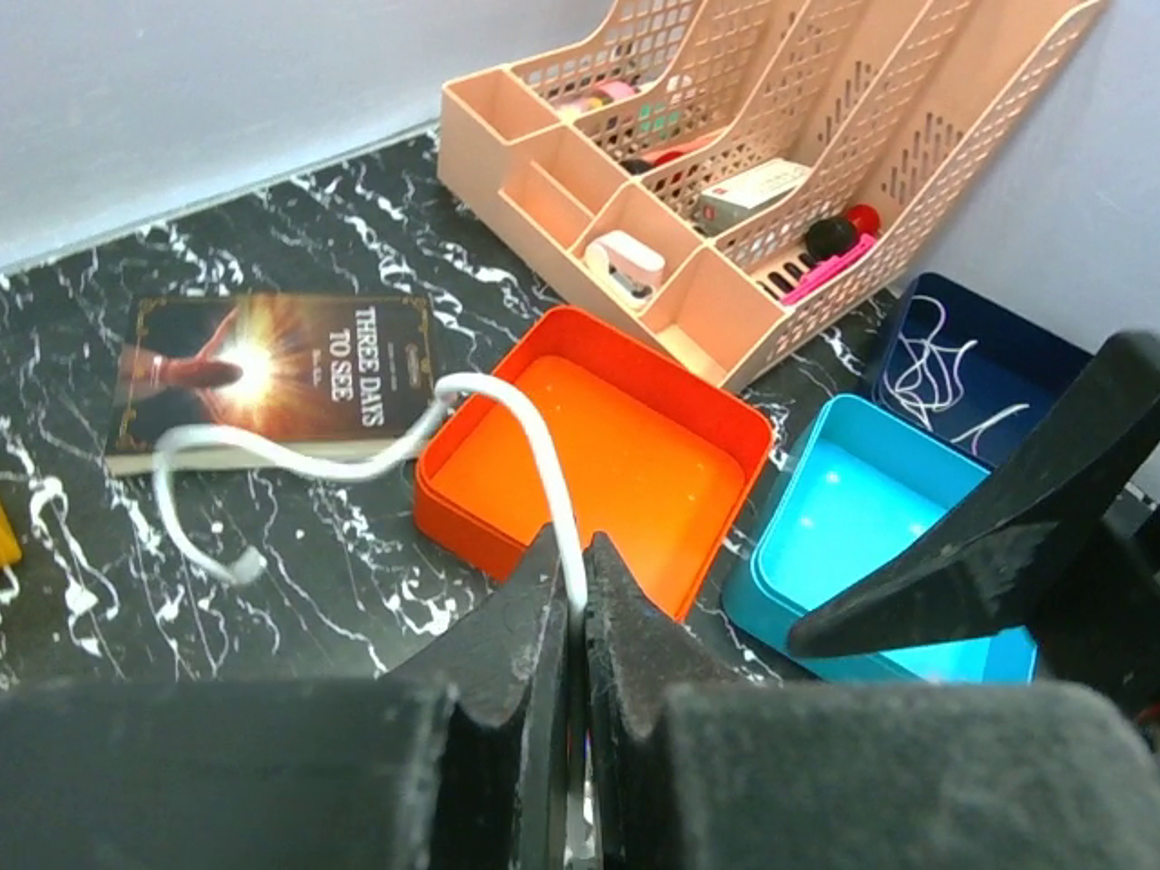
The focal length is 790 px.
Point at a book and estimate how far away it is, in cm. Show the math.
Position in the image: (289, 367)
Endpoints: (117, 387), (432, 368)
Size in pixels = sqrt((432 - 117)^2 + (387 - 368)^2) = 316 px
True size: about 20.2 cm
Depth = focal length * true size / size in pixels = 790 * 20.2 / 316 = 50.5 cm
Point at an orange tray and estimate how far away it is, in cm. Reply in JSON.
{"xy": [662, 443], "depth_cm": 58.1}
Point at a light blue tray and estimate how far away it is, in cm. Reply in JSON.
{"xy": [881, 479], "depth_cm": 60.9}
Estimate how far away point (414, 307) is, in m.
0.60
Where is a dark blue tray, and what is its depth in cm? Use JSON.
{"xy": [1021, 367], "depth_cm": 69.8}
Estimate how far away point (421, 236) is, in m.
0.65
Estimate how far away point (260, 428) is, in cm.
50.3
